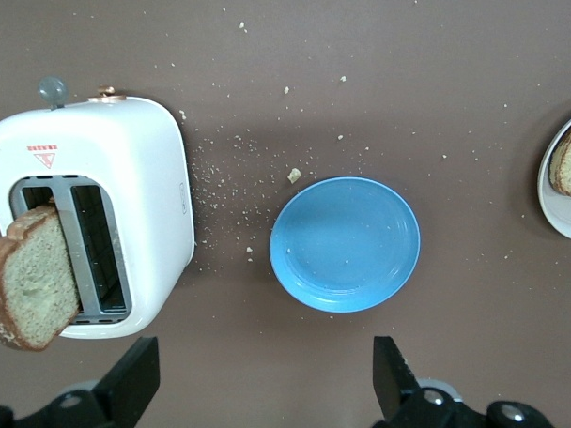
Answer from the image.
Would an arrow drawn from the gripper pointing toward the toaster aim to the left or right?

left

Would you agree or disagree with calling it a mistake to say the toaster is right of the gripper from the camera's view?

agree

